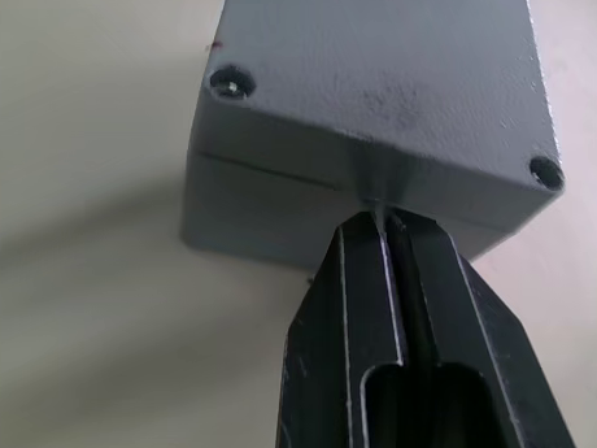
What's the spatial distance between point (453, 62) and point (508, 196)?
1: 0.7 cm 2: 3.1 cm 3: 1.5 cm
2
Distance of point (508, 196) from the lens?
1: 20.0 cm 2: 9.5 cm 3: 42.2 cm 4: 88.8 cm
2
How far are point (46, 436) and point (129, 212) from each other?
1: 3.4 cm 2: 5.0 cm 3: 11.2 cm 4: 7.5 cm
2
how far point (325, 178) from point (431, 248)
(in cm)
2.4 cm
